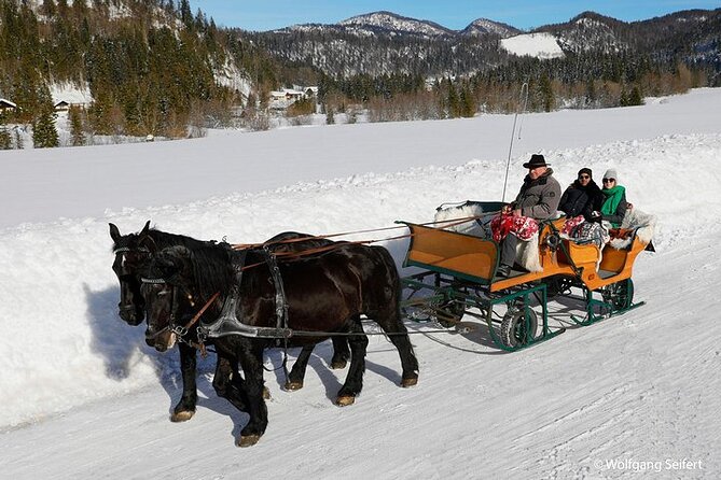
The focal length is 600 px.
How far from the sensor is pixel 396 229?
10.4m

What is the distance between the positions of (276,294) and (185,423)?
139cm

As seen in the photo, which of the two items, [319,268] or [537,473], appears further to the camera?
[319,268]

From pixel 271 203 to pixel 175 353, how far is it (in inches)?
159

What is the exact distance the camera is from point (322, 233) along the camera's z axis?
9766mm

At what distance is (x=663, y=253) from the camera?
10211 millimetres

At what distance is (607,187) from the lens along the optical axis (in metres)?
8.66

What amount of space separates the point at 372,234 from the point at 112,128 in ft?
225

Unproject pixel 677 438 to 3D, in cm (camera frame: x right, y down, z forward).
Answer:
(237, 148, 449)

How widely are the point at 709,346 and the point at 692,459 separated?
2.40 m

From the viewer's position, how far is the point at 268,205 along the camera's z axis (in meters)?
10.0

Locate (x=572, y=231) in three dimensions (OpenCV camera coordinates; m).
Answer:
(2.75, -0.10, 7.80)

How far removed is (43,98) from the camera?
71.0 m

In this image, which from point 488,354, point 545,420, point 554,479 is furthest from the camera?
point 488,354

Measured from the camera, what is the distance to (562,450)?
14.4 feet

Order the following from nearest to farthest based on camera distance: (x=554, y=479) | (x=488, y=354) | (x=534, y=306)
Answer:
1. (x=554, y=479)
2. (x=488, y=354)
3. (x=534, y=306)

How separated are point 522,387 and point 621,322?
2.42 m

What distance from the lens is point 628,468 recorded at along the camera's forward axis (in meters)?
4.12

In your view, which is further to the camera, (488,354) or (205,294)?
(488,354)

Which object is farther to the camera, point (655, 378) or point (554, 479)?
point (655, 378)

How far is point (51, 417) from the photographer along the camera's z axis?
17.6 feet

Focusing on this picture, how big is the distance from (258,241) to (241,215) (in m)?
0.51

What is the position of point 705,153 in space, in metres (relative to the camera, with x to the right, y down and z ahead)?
(8.83, -2.22, 15.40)
